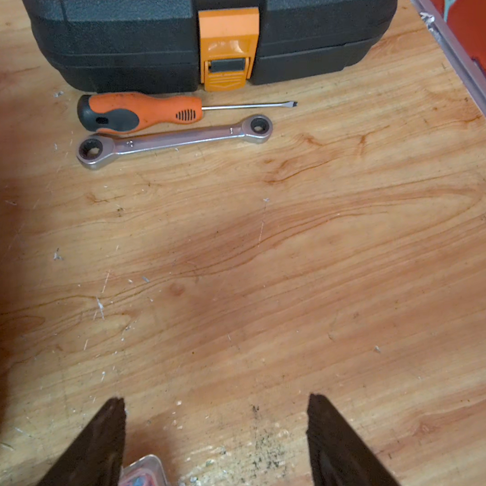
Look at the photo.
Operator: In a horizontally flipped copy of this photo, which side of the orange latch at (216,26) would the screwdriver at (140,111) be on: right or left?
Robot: Right.
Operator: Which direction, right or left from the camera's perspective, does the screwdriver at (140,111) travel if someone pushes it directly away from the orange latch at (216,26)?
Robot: Left.
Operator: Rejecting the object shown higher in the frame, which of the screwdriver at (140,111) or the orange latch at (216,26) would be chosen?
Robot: The screwdriver.
